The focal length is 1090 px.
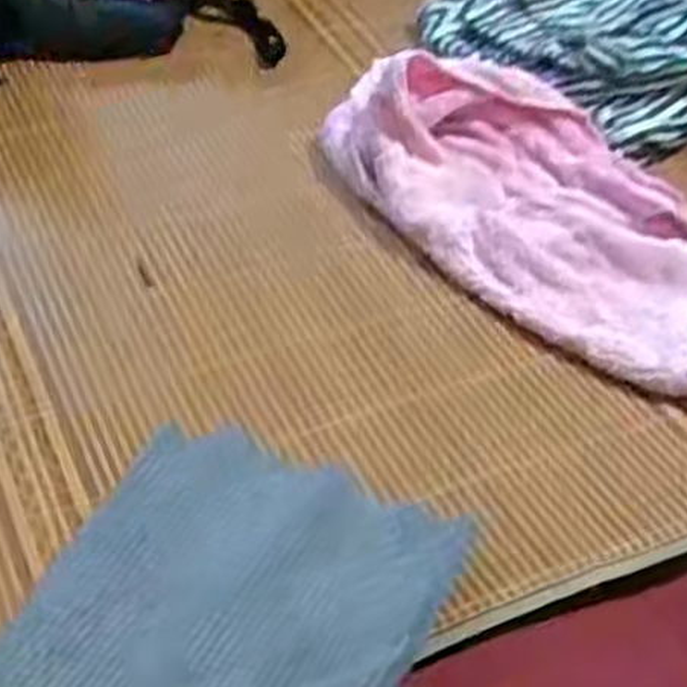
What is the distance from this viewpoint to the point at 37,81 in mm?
848

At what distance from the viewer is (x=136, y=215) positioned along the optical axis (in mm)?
734

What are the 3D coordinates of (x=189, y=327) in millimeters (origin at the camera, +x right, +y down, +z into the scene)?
(-93, -9, 659)

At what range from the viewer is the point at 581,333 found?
0.659m

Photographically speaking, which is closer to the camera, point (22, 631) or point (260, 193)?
point (22, 631)

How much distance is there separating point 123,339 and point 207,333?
0.050m

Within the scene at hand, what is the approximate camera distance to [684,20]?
0.865 m

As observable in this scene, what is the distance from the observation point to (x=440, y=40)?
2.956 ft

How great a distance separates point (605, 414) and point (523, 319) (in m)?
0.083

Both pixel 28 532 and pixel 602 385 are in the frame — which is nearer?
pixel 28 532

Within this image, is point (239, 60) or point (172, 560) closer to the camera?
point (172, 560)

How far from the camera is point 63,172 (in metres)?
0.771

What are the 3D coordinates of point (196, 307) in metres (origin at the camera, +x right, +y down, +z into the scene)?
(-0.090, -0.021, 0.671)

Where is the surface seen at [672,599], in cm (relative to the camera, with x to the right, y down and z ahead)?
(16.3, 12.8, 53.9)

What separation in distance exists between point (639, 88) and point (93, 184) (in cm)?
39.9

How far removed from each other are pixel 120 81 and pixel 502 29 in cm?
29.9

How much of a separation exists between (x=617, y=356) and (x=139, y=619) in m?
0.321

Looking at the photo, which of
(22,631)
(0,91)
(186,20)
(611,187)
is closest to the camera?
(22,631)

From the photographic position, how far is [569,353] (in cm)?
65.4

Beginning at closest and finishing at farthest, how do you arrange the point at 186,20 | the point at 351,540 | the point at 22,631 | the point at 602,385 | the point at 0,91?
the point at 22,631, the point at 351,540, the point at 602,385, the point at 0,91, the point at 186,20

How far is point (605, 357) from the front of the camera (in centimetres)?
64.6

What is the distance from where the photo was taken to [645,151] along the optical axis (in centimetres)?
82.2

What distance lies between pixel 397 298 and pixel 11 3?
0.411 m
